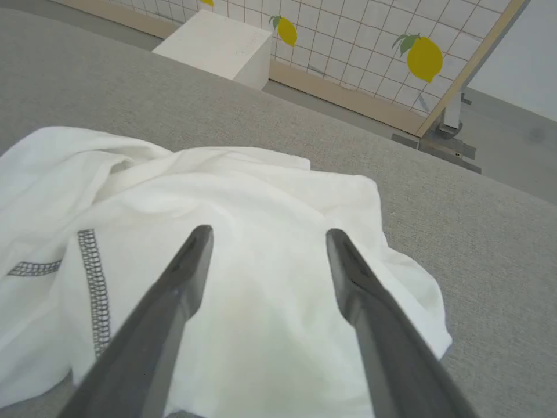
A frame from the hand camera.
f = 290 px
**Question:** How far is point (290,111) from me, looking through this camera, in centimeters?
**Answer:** around 31.8cm

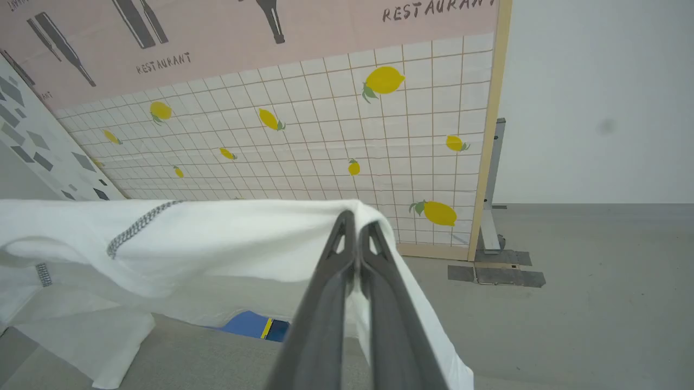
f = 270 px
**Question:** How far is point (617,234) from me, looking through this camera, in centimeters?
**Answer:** around 73.6cm

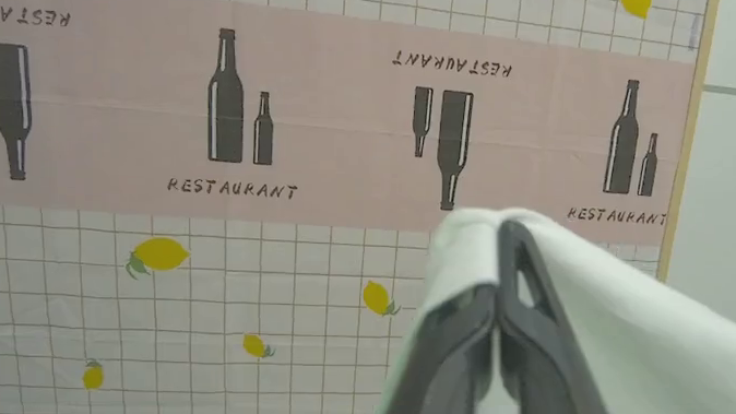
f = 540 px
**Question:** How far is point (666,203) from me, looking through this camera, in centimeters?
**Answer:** around 80.5cm

